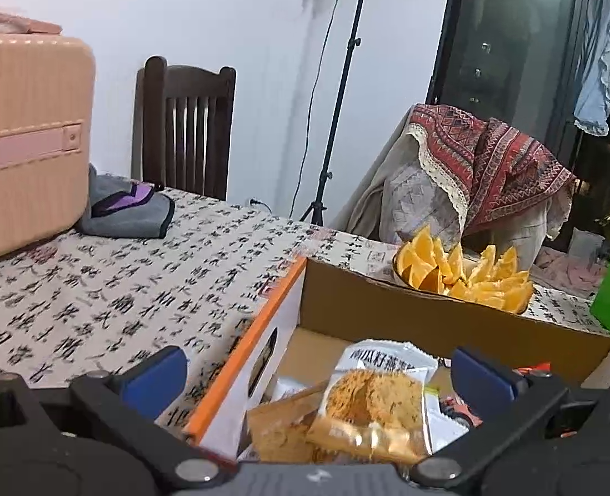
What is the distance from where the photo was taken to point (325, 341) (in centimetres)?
37.5

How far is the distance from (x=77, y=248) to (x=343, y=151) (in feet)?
4.743

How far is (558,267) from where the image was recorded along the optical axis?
2796 millimetres

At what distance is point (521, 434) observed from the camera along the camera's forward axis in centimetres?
6.7

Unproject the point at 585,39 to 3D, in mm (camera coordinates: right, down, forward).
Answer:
(1764, -1326, 1946)

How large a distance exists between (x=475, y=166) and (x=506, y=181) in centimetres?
9.7

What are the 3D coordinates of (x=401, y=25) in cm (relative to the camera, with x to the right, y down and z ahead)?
(41.3, -97.1, 159.5)

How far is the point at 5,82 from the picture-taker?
29.7cm

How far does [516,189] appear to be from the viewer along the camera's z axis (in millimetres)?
1024

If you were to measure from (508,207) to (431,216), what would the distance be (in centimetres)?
22.7

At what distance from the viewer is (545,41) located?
160.1 centimetres

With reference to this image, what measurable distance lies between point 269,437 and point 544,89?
2079 mm

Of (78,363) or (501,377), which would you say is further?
(78,363)

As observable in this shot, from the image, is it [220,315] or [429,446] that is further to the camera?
[220,315]

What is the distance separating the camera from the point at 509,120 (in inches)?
70.95

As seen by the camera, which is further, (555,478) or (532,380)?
(532,380)

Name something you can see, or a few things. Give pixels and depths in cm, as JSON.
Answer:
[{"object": "cardboard box", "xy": [455, 307], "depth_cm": 34.5}, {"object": "desk", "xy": [73, 299], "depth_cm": 34.2}]

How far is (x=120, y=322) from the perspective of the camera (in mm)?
337
